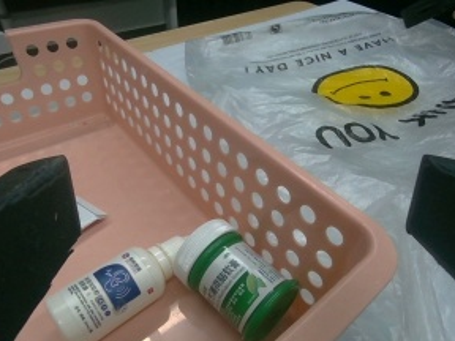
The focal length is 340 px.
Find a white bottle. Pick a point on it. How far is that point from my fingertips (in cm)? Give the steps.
Where the fingertips would meet: at (241, 175), depth ≈ 10.8 cm
White bottle: at (103, 299), depth ≈ 16.2 cm
Forward = object depth − fingertip depth = 16.2 − 10.8 = 5.4 cm
Right of the fingertips ≈ -6.3 cm
Down from the fingertips ≈ 5.6 cm
Distance = √(forward² + right² + down²) = √(5.4² + (-6.3)² + 5.6²) = 10.0 cm
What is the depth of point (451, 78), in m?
0.40
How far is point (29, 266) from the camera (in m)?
0.07
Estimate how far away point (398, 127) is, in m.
0.33
